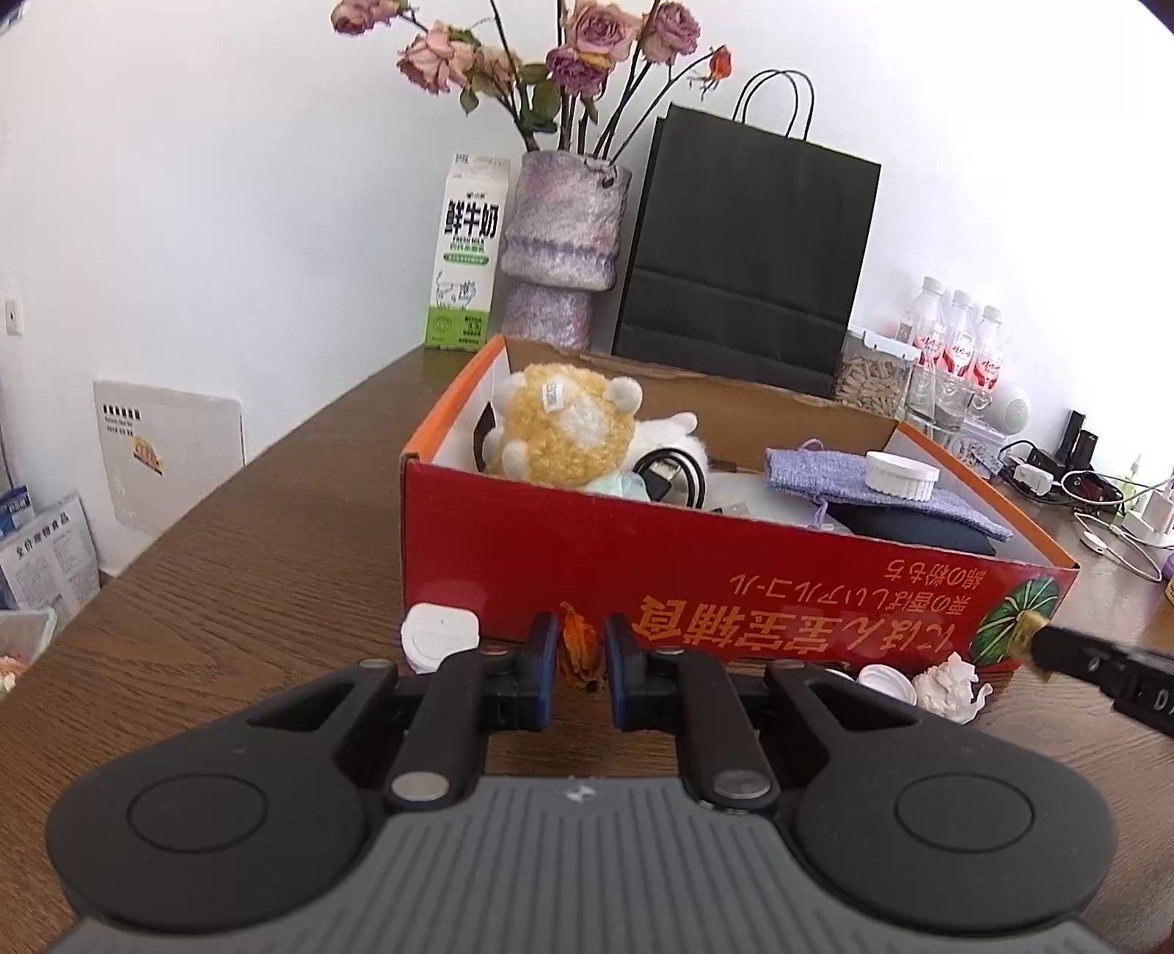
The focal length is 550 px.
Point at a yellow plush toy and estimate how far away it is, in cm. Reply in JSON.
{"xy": [564, 428], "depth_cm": 21.4}
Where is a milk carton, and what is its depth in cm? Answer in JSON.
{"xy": [475, 190], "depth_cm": 54.3}
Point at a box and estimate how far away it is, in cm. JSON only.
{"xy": [499, 548], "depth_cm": 18.5}
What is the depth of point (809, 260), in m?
0.537
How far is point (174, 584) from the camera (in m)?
0.190
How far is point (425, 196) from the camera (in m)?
0.631
